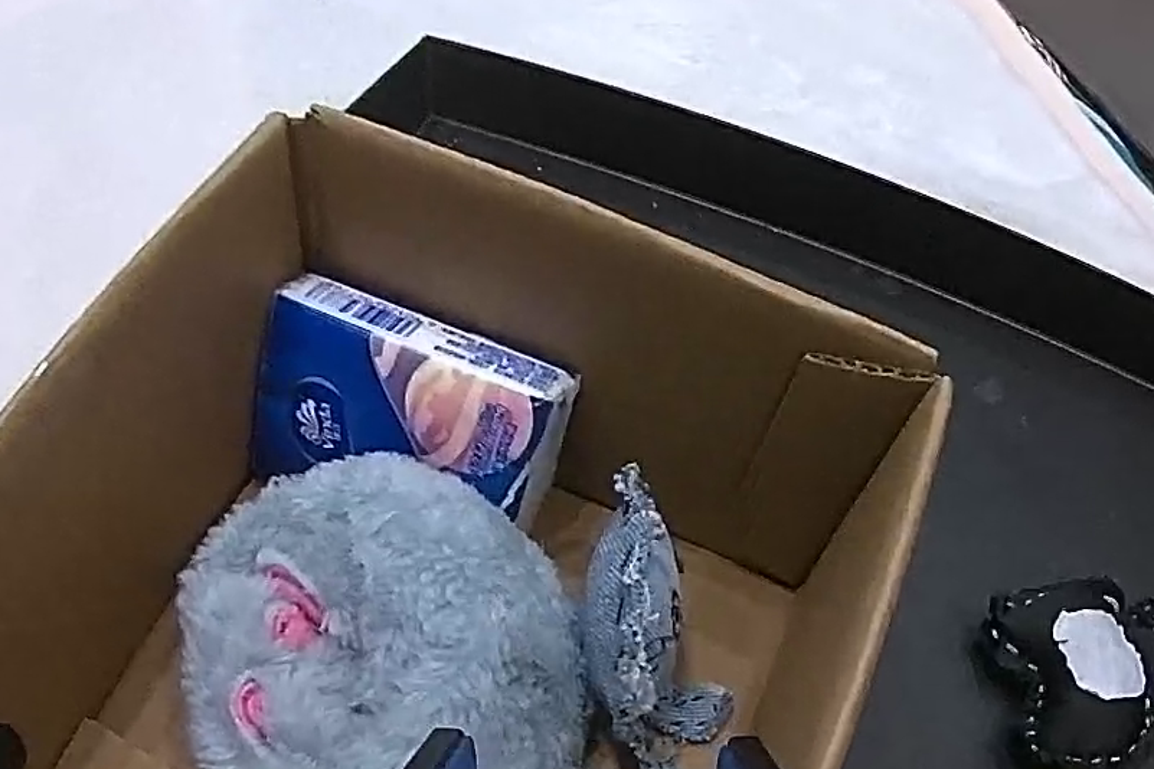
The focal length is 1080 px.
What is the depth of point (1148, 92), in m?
0.493
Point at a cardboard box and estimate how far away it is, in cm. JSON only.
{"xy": [784, 424], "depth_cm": 23.1}
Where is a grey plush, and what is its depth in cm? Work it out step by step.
Position in the image: (633, 618)
Endpoints: (583, 663), (680, 626)
Size in pixels = √((680 - 583)² + (663 - 626)²) = 104 px
Physical size ≈ 2.1 cm
Depth = focal length · physical size / size in pixels = 1080 · 2.1 / 104 = 21.8 cm
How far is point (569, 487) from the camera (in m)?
0.277
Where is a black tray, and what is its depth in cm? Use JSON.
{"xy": [1144, 450], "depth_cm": 31.7}
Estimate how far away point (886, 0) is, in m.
0.447
